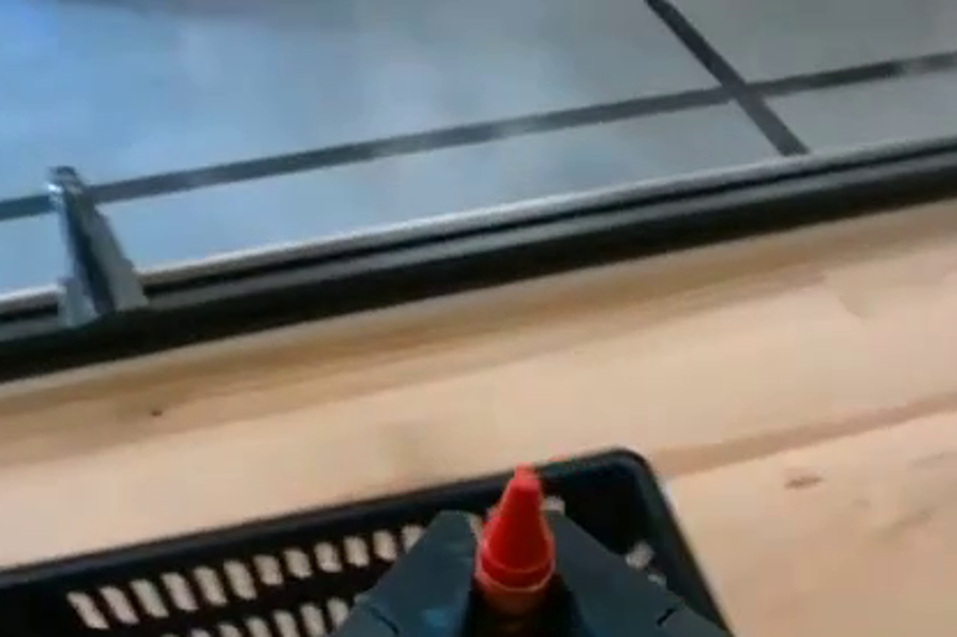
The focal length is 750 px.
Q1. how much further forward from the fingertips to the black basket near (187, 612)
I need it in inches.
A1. Roughly 2.2 in.

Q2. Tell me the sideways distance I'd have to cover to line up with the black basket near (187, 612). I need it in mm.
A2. Left by 69 mm.

